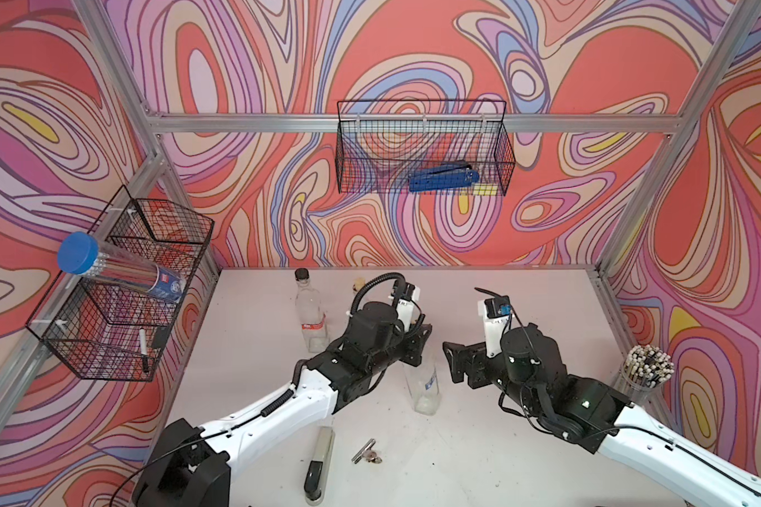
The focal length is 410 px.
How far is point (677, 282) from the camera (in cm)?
94.8
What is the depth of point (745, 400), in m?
0.77
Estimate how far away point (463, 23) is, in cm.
79.4
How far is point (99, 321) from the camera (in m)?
0.73
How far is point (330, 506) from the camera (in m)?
0.82
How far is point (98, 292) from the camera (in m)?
0.67
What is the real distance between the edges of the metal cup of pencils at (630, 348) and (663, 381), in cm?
8.2
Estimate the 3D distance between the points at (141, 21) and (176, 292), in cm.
51.6
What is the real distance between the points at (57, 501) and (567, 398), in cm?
83.3
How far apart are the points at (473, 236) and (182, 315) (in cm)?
83.8
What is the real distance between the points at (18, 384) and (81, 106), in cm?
50.0
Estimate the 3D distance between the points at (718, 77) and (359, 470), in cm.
108.8
